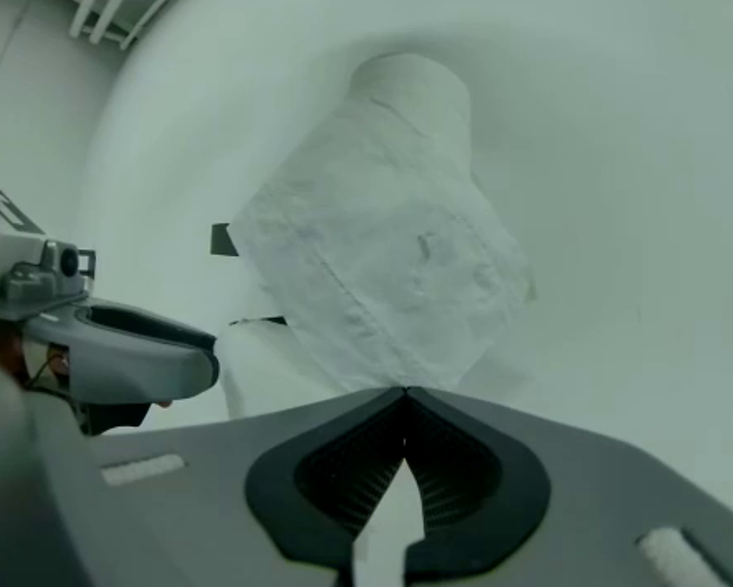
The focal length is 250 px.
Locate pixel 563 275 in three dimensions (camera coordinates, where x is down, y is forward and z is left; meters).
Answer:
(-0.010, 0.146, -0.141)

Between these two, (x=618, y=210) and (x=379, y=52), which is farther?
(x=379, y=52)

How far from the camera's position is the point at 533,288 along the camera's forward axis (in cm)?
15.5

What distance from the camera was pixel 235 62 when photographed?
11.86 inches

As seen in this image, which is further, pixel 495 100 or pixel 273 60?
pixel 273 60

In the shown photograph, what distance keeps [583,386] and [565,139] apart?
0.638 ft

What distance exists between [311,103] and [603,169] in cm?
29.1

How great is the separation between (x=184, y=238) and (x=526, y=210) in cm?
42.4

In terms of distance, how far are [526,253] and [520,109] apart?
0.123 m

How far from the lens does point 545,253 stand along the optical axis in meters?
0.151

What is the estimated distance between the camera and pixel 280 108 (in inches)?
9.86

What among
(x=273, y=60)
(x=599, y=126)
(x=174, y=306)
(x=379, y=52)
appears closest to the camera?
(x=599, y=126)

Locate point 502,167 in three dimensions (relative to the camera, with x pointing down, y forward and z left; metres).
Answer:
(-0.096, 0.159, -0.102)

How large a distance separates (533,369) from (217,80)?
596 millimetres

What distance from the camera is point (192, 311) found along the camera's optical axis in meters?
0.321

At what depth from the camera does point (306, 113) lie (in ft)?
0.768

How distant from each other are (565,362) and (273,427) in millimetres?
190

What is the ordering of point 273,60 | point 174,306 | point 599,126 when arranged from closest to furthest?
point 599,126 → point 273,60 → point 174,306

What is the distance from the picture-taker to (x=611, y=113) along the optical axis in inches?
4.44

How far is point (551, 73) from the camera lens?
0.426 feet

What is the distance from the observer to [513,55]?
0.142 meters

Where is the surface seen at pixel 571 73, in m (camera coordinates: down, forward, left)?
(-0.190, 0.122, -0.172)

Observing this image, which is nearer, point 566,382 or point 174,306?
point 566,382
